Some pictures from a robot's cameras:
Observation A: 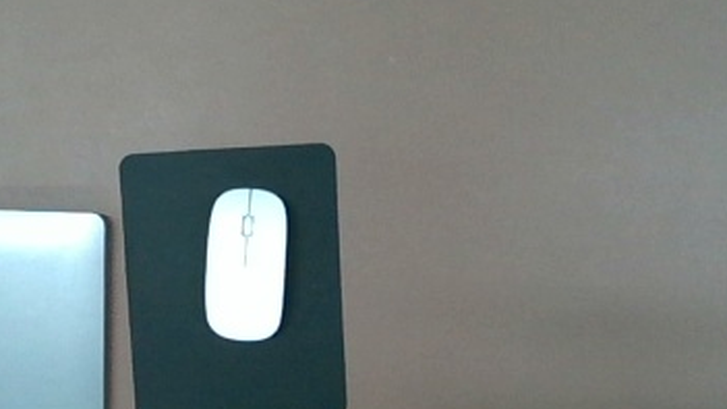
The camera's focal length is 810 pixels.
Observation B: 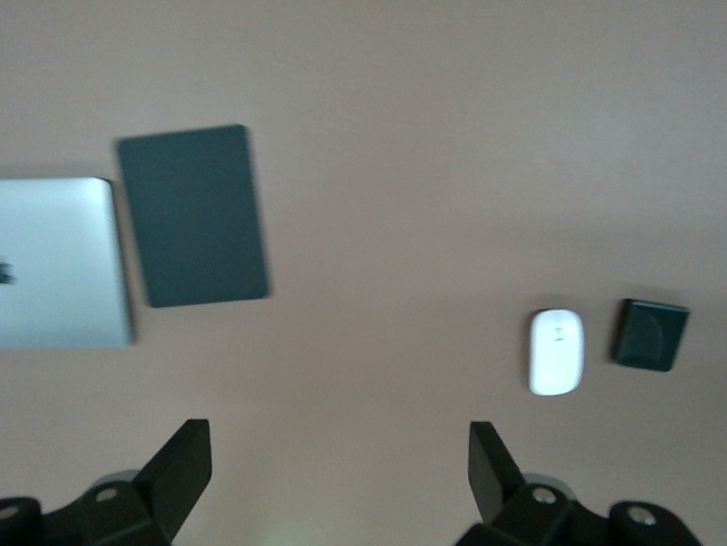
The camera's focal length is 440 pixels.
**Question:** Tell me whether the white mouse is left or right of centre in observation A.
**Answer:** left

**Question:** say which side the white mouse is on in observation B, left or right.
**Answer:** right

